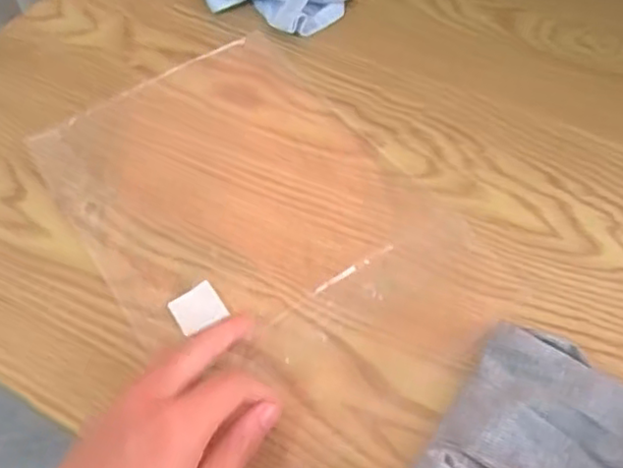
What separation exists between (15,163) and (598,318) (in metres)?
0.437

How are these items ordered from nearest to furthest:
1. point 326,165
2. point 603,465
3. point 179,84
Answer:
point 603,465 < point 326,165 < point 179,84

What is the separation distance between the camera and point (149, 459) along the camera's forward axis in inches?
11.31

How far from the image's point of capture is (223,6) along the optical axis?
62.1 cm

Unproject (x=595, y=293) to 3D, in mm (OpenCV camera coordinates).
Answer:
(175, 37, 408)

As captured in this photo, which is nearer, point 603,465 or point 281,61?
point 603,465

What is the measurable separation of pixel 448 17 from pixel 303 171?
0.231 meters

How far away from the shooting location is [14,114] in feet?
1.823

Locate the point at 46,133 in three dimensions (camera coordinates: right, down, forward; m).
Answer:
(-0.213, -0.081, 0.534)

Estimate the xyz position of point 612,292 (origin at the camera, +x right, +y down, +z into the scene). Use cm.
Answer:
(18.6, 3.6, 40.8)

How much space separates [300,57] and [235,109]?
86mm

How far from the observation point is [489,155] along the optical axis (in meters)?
0.491

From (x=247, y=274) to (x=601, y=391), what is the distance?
0.221 m

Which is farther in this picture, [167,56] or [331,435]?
[167,56]

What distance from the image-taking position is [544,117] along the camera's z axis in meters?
0.509

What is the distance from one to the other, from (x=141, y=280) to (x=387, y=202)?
0.176 m

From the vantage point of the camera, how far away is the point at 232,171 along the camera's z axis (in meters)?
0.494

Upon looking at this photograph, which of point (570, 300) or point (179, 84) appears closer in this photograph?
point (570, 300)

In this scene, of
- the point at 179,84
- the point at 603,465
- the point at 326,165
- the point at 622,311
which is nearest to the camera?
the point at 603,465

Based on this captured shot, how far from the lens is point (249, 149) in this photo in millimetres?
508

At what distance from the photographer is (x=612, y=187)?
1.510ft

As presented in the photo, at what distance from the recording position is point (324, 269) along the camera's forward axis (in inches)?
17.05

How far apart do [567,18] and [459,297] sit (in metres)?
0.327
